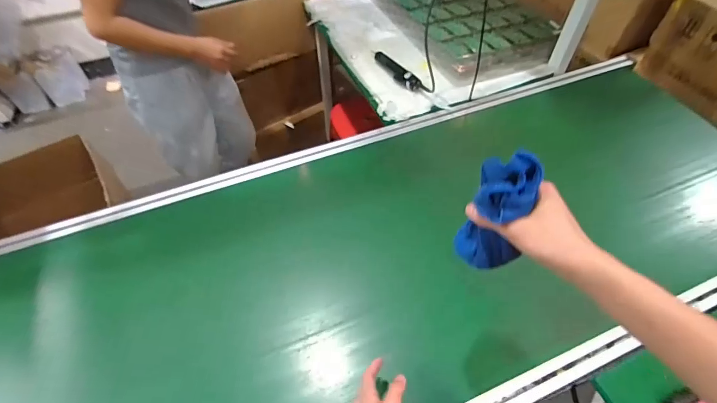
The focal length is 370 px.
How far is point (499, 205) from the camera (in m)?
0.365
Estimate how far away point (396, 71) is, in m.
1.081
